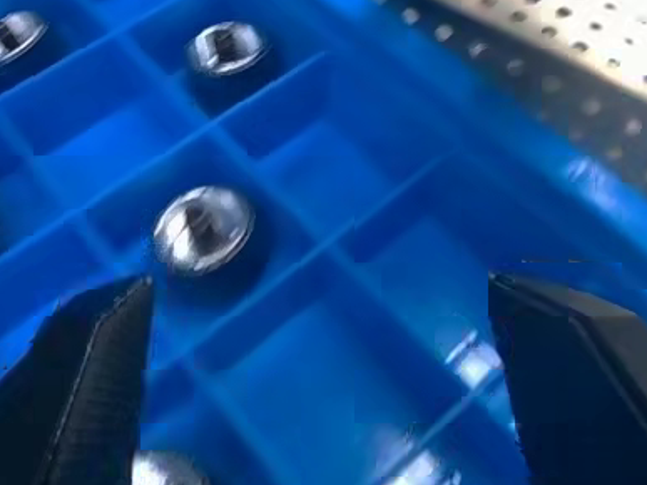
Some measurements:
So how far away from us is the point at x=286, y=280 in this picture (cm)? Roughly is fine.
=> 19 cm
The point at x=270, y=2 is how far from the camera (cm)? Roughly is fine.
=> 23 cm
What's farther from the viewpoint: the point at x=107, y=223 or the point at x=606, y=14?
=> the point at x=606, y=14
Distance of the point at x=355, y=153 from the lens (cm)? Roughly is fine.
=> 23 cm
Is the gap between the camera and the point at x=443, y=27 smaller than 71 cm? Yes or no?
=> yes
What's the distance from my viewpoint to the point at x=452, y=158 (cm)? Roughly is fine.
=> 20 cm
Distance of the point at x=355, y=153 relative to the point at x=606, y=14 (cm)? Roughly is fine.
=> 16 cm
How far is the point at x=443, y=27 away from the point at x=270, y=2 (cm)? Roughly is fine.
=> 10 cm
